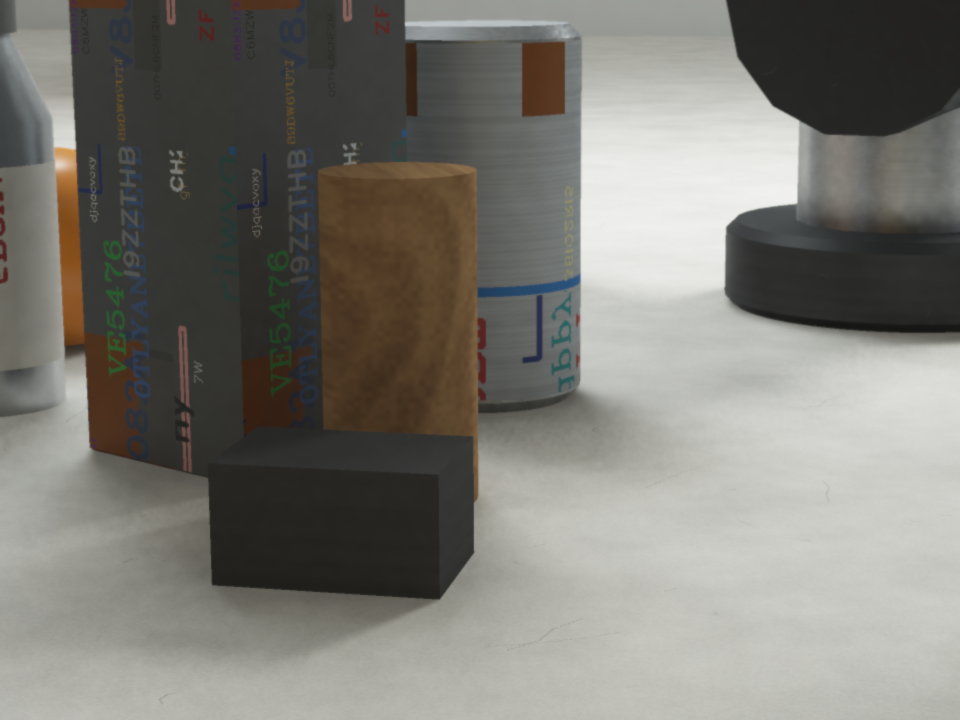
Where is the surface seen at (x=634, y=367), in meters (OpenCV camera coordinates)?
(0.055, 0.003, 0.701)

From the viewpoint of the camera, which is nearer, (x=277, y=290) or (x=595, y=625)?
(x=595, y=625)

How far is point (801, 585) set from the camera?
1.503 ft

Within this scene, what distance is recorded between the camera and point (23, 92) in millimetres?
624

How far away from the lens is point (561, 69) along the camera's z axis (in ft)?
2.03

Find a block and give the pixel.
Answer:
(342, 512)

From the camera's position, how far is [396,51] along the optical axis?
1.865ft

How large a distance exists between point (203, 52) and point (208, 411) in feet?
0.32

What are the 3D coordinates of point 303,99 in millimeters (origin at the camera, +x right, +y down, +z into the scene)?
(-48, -72, 543)

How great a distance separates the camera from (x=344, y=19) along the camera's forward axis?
551 mm

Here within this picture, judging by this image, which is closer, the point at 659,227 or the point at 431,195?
the point at 431,195

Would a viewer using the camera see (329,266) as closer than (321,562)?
No

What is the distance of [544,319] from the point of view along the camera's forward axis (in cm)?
62.9

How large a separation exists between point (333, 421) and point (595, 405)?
14.5 cm

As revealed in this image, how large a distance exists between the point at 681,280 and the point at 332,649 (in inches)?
19.53

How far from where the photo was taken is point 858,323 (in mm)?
763

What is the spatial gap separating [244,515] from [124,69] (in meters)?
0.16

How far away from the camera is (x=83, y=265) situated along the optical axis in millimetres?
576
